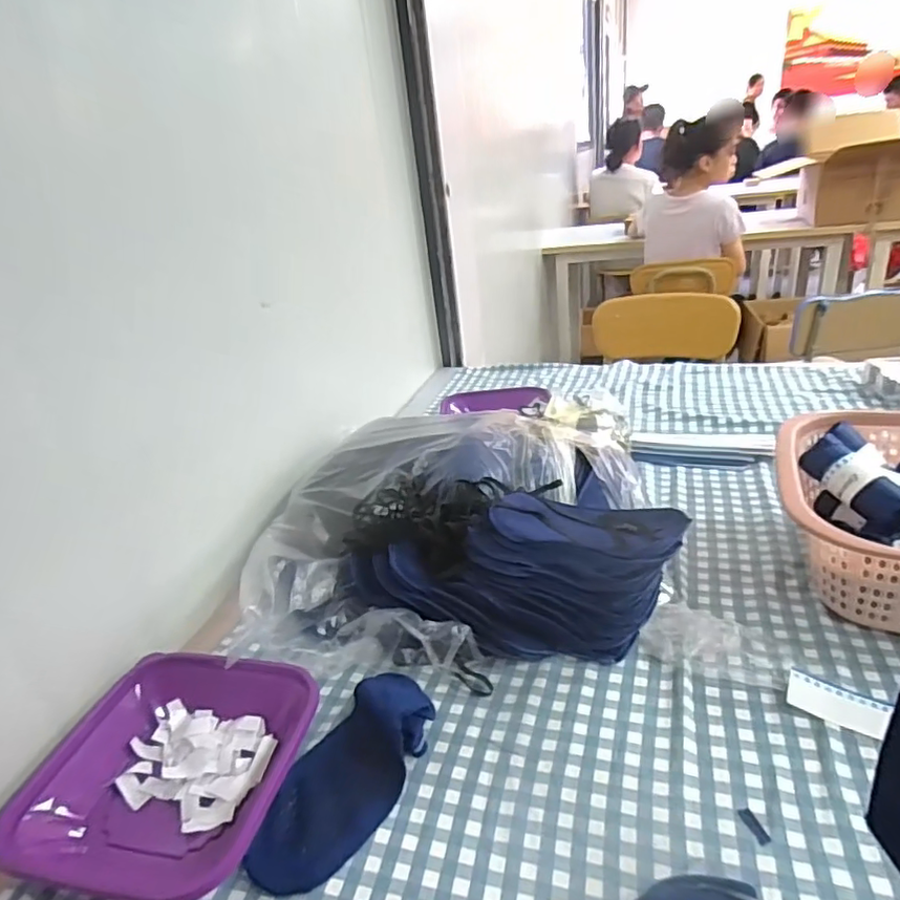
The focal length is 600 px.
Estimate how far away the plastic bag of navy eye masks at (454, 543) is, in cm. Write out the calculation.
Edges: (240, 581), (688, 525)
True size: about 48.2 cm
Size in pixels = sqrt((688 - 240)^2 + (581 - 525)^2) = 451 px
Depth = focal length * true size / size in pixels = 600 * 48.2 / 451 = 64.1 cm
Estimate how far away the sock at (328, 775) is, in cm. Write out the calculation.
Edges: (420, 687), (260, 889)
True size: about 19.0 cm
Size in pixels = sqrt((420 - 260)^2 + (889 - 687)^2) = 258 px
Depth = focal length * true size / size in pixels = 600 * 19.0 / 258 = 44.2 cm
